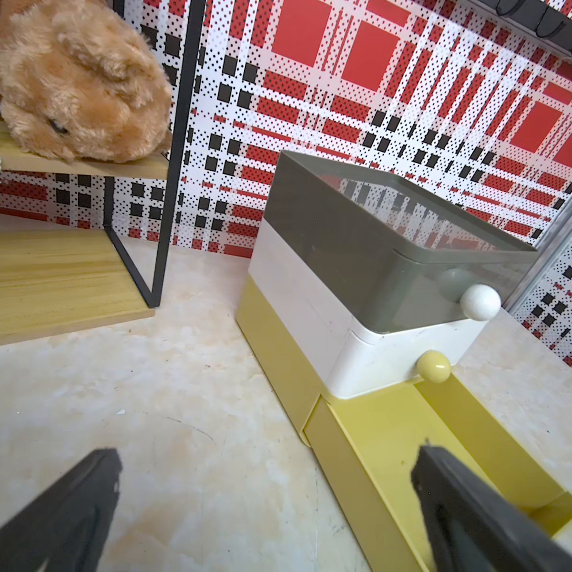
**If the image were rotated 180 degrees, which side of the tan plush toy would the yellow knob at (434, 368) be on, left or right?**
Left.

**Suppose the yellow knob at (434, 368) gets nudged to the left in the picture; would it end up more centred?**
Yes.

**Which has fewer pixel columns between it and the image's right edge: the white knob at (482, 302) or the tan plush toy?**
The white knob.

